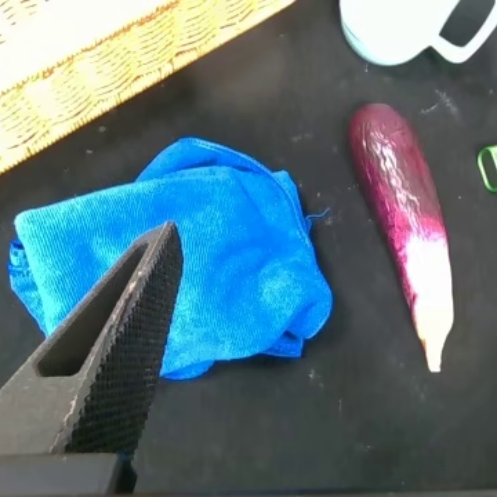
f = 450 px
1. Could you tell me the width of the vegetable at (x=391, y=164)?
0.035 m
2. Along whichever side is longest, how long is the vegetable at (x=391, y=164)?
0.150 m
3. How far away does the blue cloth at (x=253, y=305) sit from the point where this was shot?
0.231 m
